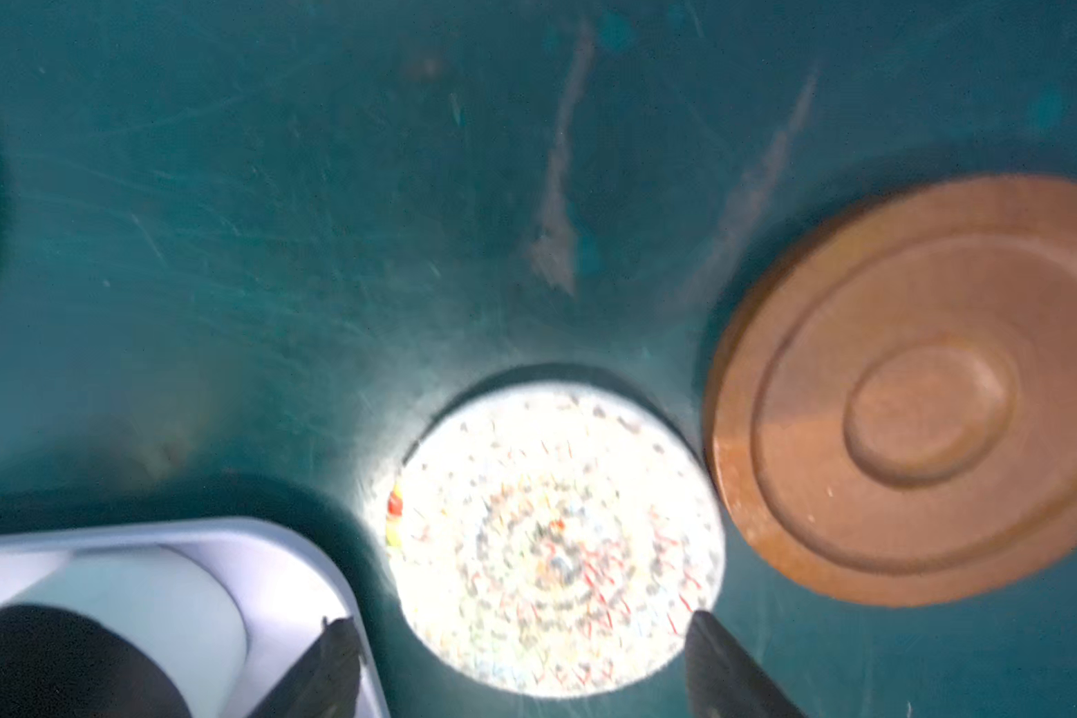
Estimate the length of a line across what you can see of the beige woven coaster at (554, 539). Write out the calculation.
Physical size ~ 10.8 cm
Edge pixels: (455, 670), (653, 407)
Size in pixels = sqrt((653 - 455)**2 + (670 - 407)**2) = 329 px
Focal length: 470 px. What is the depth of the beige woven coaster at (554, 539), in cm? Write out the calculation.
Depth = focal length * physical size / size in pixels = 470 * 10.8 / 329 = 15.4 cm
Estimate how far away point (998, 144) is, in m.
0.107
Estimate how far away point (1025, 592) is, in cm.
14.3
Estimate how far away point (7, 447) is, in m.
0.153
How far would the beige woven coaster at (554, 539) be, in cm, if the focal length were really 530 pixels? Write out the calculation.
Depth = focal length * physical size / size in pixels = 530 * 10.8 / 329 = 17.4 cm
